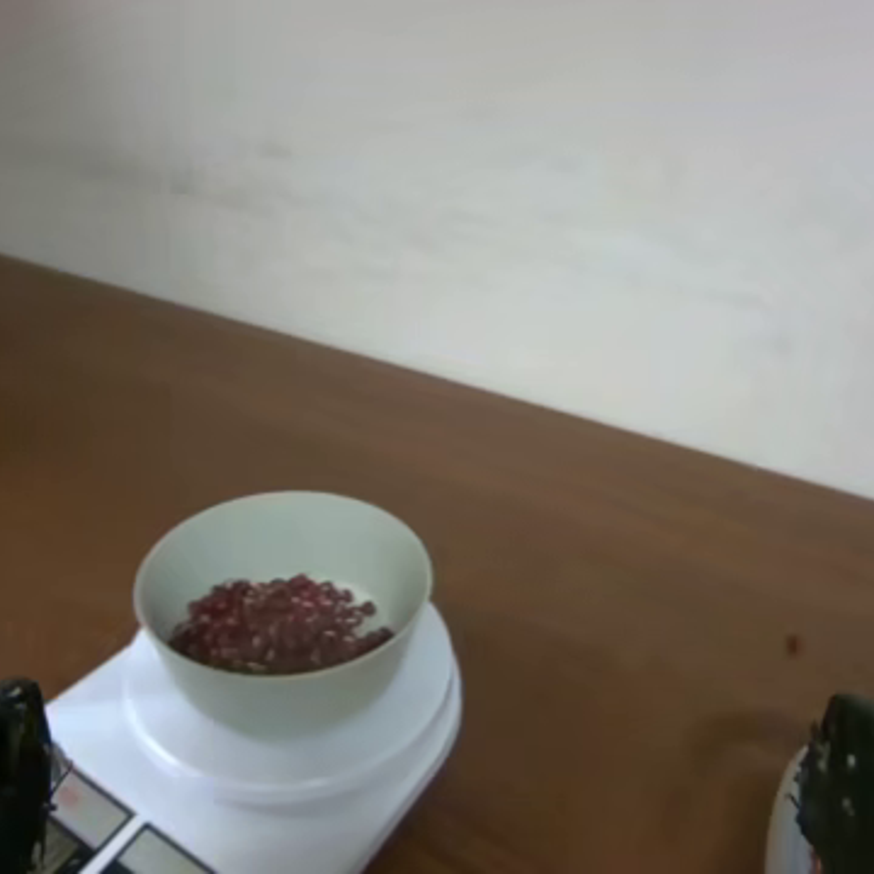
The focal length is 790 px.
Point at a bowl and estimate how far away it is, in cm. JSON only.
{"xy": [277, 535], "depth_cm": 37.9}
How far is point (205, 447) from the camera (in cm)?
58.0
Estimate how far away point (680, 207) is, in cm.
56.1
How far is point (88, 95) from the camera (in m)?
0.786
